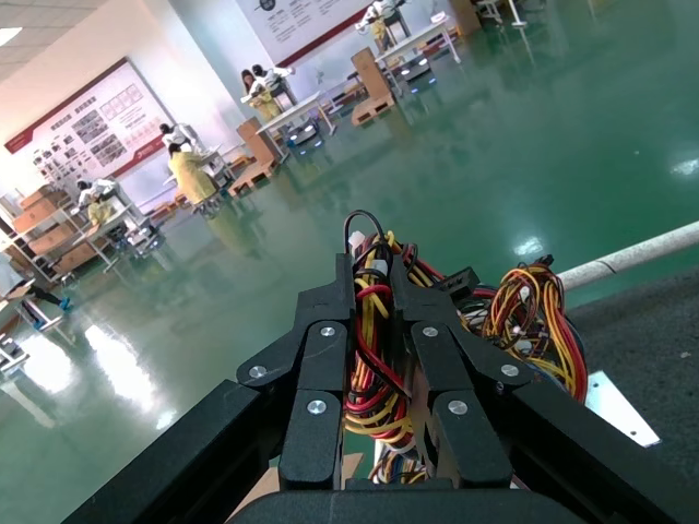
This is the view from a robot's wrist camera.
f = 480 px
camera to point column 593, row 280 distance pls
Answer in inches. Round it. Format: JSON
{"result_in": 26}
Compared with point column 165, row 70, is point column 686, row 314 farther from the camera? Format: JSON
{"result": false}
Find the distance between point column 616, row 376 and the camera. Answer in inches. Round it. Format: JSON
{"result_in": 23}
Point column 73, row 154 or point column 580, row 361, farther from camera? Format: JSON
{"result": "point column 73, row 154"}
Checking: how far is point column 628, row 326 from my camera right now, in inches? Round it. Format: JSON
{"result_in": 25}
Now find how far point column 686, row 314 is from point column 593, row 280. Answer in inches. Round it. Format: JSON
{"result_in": 4}
